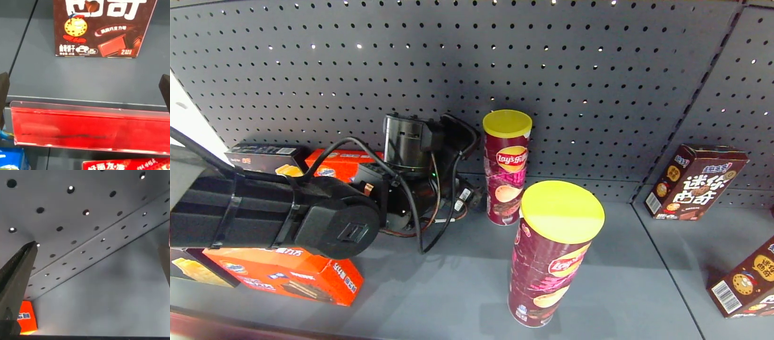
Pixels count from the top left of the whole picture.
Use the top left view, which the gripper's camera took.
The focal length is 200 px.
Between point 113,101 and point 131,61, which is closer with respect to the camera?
point 113,101

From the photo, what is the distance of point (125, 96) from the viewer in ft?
0.617

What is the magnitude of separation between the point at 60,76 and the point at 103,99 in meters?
0.049

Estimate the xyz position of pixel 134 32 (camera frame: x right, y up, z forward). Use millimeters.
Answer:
(47, 50, 193)

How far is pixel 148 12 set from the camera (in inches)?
7.00

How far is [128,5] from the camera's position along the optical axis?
17.2 centimetres

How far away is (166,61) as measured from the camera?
22.1 cm

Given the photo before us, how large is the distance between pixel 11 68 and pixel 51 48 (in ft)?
0.168

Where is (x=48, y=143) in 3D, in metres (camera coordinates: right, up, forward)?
(-0.035, -0.057, 0.189)

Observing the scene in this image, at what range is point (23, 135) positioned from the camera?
18.6 cm

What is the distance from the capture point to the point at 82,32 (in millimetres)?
190

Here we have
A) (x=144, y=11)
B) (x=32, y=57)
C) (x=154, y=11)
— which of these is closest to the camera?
(x=144, y=11)

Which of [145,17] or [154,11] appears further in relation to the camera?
[154,11]

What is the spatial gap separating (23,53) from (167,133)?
167mm

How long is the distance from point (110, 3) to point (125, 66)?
0.227ft

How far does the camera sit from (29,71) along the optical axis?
202mm

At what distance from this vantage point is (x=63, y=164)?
1.754 ft
